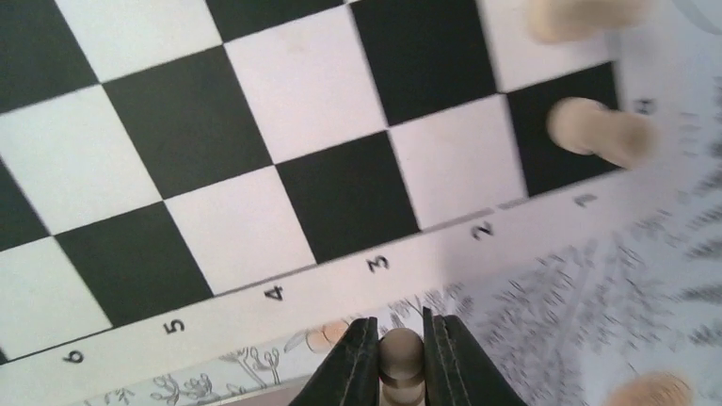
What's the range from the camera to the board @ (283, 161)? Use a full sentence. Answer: The estimated depth of the board @ (283, 161) from the camera is 12.6 cm.
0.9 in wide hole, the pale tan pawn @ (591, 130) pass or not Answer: Yes
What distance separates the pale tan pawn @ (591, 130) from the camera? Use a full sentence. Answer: The estimated depth of the pale tan pawn @ (591, 130) from the camera is 11.2 cm.
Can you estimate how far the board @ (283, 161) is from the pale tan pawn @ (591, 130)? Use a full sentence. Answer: The distance separating the pale tan pawn @ (591, 130) and the board @ (283, 161) is roughly 9.1 cm.
